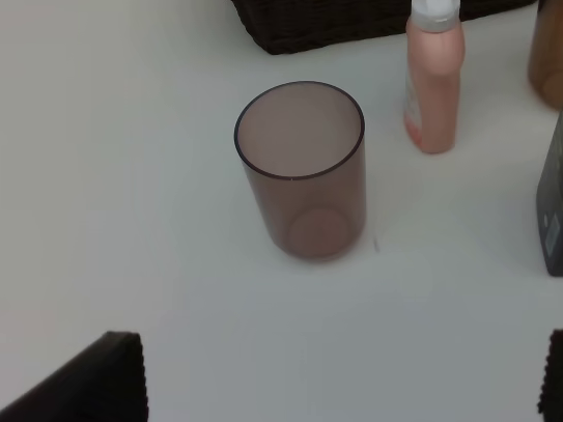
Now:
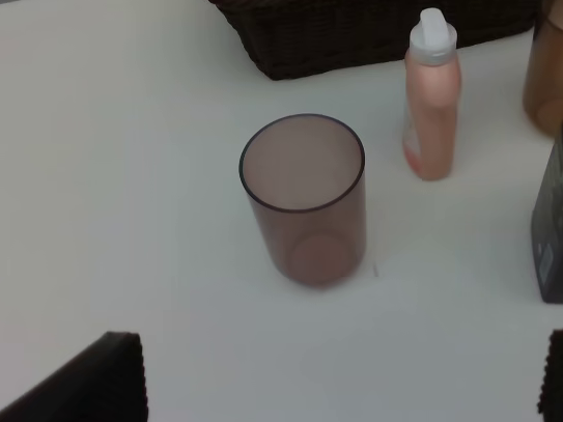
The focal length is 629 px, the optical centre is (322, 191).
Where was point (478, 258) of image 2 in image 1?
[481, 232]
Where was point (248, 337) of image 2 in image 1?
[245, 312]
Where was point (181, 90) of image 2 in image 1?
[177, 65]
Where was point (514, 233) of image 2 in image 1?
[519, 207]
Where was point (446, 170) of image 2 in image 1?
[449, 143]
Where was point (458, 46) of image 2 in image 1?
[461, 15]
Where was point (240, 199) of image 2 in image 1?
[237, 174]
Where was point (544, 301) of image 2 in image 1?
[551, 274]
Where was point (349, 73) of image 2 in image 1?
[349, 47]
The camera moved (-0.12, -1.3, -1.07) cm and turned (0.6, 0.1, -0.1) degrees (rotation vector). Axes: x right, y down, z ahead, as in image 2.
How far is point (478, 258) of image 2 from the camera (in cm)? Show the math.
Match in image 1: (481, 232)
Lens distortion: small
With the camera's turn undone = (481, 232) rotated by (-0.6, -0.1, 0.1) degrees = (480, 239)
Parallax in y = 239 − 258 = -19 px
Pixels from centre = 239 − 191 = 48 px
Depth = (focal length × move down − pixels from centre × move ahead) / parallax = (629 × (-1.3) − 48 × (-1.07)) / (-19) = (-817.7 − (-51.36)) / (-19) = -766.34 / (-19) = 40.3 cm
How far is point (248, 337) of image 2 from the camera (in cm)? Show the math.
Match in image 1: (245, 312)
Lens distortion: small
With the camera's turn undone = (245, 312) rotated by (-0.6, -0.1, 0.1) degrees = (244, 319)
Parallax in y = 319 − 337 = -18 px
Pixels from centre = 319 − 191 = 128 px
Depth = (focal length × move down − pixels from centre × move ahead) / parallax = (629 × (-1.3) − 128 × (-1.07)) / (-18) = (-817.7 − (-136.96)) / (-18) = -680.74 / (-18) = 37.8 cm
